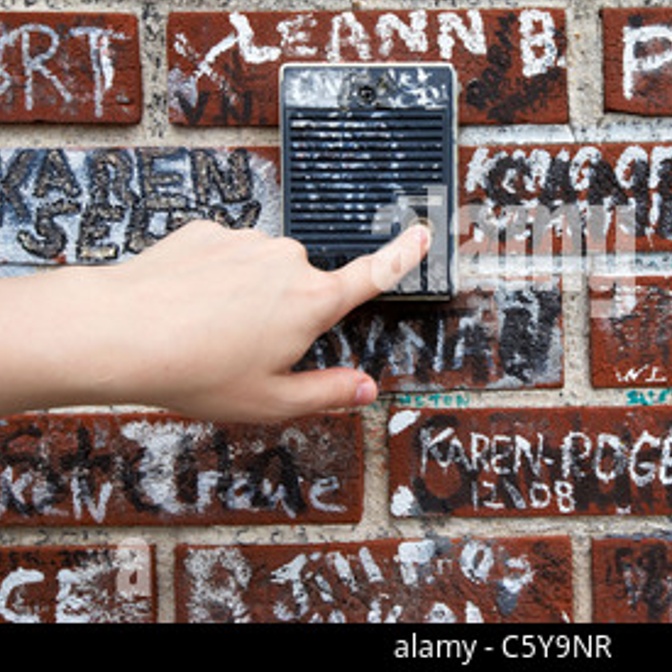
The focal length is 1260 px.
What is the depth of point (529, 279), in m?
0.645
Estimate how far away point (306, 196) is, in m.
0.617
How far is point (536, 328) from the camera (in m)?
0.647
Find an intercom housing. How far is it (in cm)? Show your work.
Location: (372, 164)
Endpoints: (340, 64), (414, 299)
Size in pixels = √((414 − 340)² + (299 − 64)²) = 246 px
Physical size ≈ 12.1 cm
Distance from the camera = focal length × physical size ÷ size in pixels = 1260 × 12.1 ÷ 246 = 62.0 cm
